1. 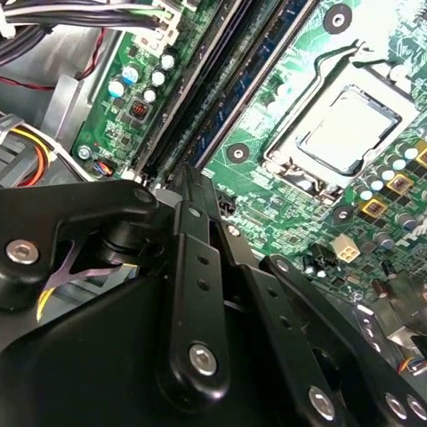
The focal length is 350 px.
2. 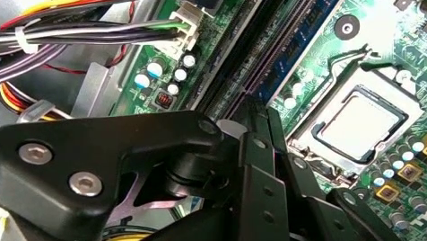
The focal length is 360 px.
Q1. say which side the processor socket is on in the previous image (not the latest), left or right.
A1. right

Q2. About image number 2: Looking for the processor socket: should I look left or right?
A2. right

